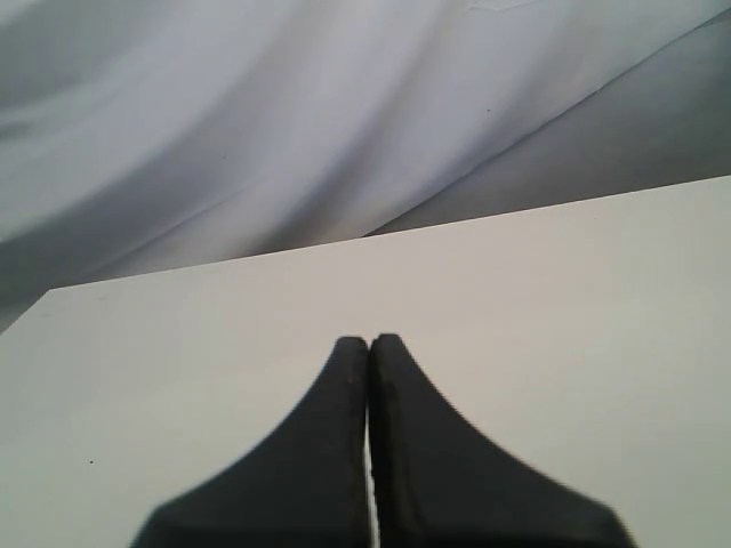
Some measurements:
more distant of point x=248, y=24 / point x=587, y=210:
point x=248, y=24
point x=160, y=424 z distance from camera:
46.3 centimeters
point x=344, y=21 vs point x=298, y=459 farther:
point x=344, y=21
estimated depth of point x=665, y=385:
38.6 centimeters
camera depth of point x=200, y=59:
87.8 centimeters
point x=160, y=424 → point x=200, y=59 length:
60.8 centimeters
